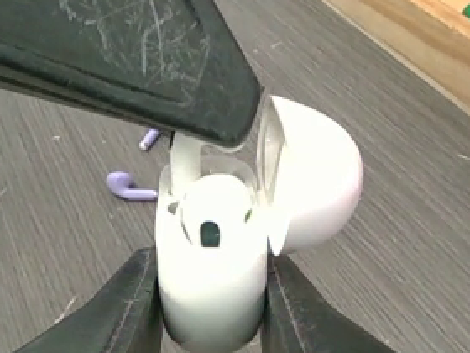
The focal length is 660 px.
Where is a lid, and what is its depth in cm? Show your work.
Location: (309, 170)
Edge pixels: (259, 175), (361, 175)
Apparent span = 361 − 259 = 102 px
Physical span ≈ 1.9 cm
Depth = focal length × physical span ÷ apparent span = 660 × 1.9 ÷ 102 = 12.3 cm
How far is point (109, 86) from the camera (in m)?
0.12
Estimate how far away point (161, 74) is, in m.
0.12
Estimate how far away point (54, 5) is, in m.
0.11
